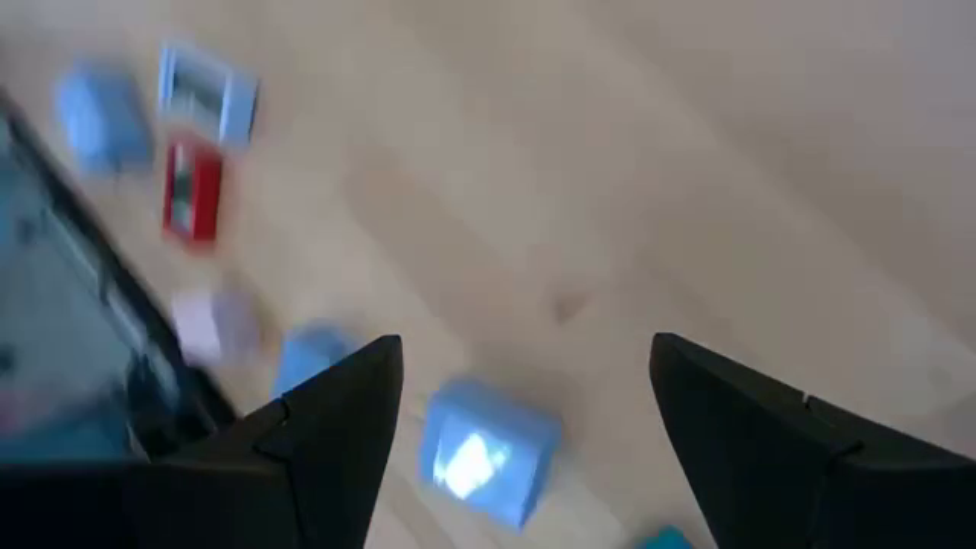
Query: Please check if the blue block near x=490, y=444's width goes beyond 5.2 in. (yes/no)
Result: no
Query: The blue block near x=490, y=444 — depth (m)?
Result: 0.208 m
